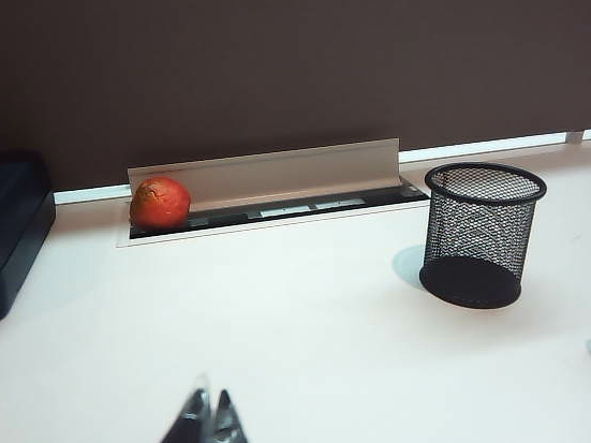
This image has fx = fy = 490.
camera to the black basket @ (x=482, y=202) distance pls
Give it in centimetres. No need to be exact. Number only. 37
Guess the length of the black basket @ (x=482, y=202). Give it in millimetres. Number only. 125
